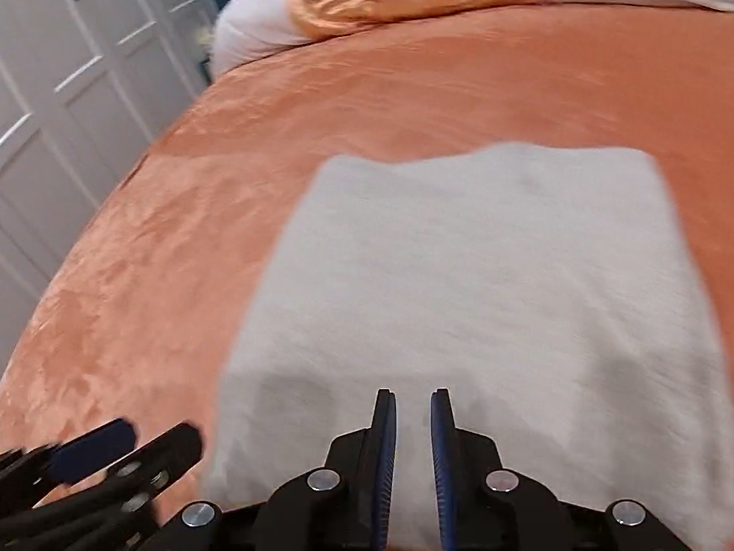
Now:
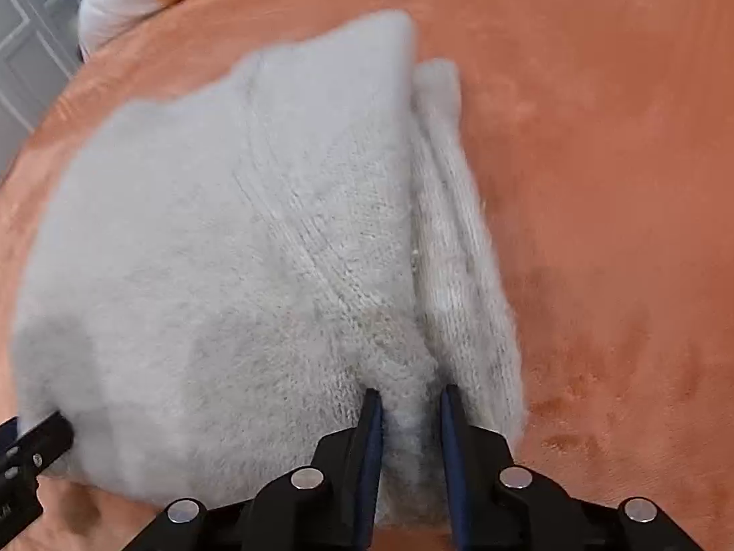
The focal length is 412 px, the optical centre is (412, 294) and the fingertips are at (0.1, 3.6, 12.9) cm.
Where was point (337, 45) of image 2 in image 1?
[603, 167]
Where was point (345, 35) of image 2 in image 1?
[605, 158]
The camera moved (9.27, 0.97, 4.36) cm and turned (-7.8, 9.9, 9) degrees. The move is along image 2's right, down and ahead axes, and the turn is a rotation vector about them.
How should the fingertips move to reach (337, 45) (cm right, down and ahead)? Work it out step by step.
Same point in image 1: (603, 167)
Lens distortion: too large to triangulate
Depth by eye ≈ 17.0 cm
Right of the camera ≈ -3.6 cm
Down from the camera ≈ -12.0 cm
From the fingertips = (right, down, depth) − fingertips = (-3.6, -12.0, 17.0) − (0.1, 3.6, 12.9) = (-3.7, -15.6, 4.1) cm
Would the fingertips close on that exact spot? no
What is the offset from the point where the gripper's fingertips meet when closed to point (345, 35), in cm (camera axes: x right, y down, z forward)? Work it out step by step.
Same point in image 1: (605, 158)
Lens distortion: too large to triangulate
Depth by eye ≈ 17.4 cm
Right of the camera ≈ -3.3 cm
Down from the camera ≈ -12.9 cm
From the fingertips = (right, down, depth) − fingertips = (-3.3, -12.9, 17.4) − (0.1, 3.6, 12.9) = (-3.4, -16.5, 4.5) cm
Would the fingertips close on that exact spot? no
